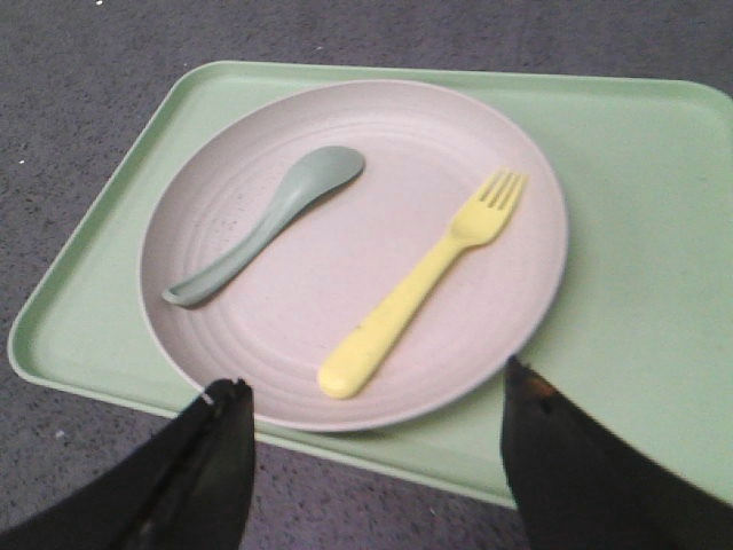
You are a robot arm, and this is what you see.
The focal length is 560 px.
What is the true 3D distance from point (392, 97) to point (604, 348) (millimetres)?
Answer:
About 197 mm.
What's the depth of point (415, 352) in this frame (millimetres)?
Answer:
About 280 mm.
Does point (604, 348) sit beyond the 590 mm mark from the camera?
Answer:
Nope.
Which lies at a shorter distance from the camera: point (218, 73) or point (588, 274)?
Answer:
Point (588, 274).
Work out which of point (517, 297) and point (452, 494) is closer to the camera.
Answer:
Point (452, 494).
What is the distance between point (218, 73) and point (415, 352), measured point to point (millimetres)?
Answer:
About 279 mm.
